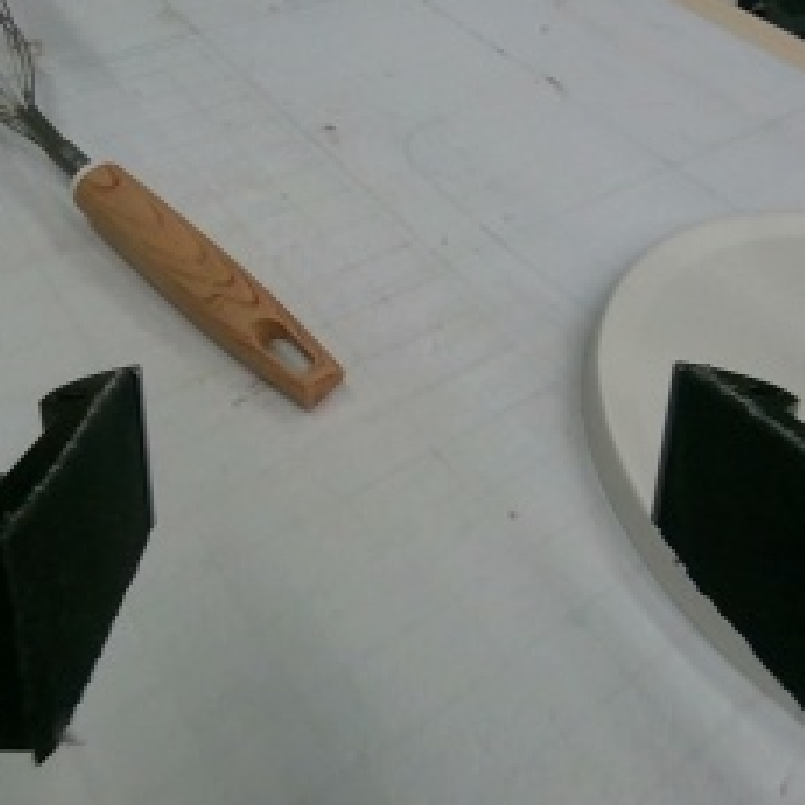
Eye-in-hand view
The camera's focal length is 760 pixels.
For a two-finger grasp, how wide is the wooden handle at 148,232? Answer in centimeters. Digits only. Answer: 2.3
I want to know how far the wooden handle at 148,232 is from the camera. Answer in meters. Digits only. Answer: 0.248
